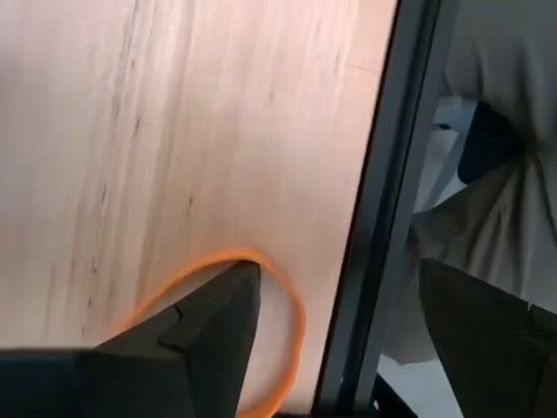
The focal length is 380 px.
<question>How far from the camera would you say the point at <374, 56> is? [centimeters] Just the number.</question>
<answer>10</answer>
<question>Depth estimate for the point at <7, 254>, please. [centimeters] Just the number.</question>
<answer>8</answer>
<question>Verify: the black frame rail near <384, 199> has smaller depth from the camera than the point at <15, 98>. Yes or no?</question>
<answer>No.</answer>
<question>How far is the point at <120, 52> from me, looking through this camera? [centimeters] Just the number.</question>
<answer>8</answer>
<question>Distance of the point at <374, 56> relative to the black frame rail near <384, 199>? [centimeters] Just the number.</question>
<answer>4</answer>
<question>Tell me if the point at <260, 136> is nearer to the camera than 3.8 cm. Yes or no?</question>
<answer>No.</answer>
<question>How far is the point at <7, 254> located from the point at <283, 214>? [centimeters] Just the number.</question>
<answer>6</answer>
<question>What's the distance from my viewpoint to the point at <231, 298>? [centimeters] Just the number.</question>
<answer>8</answer>
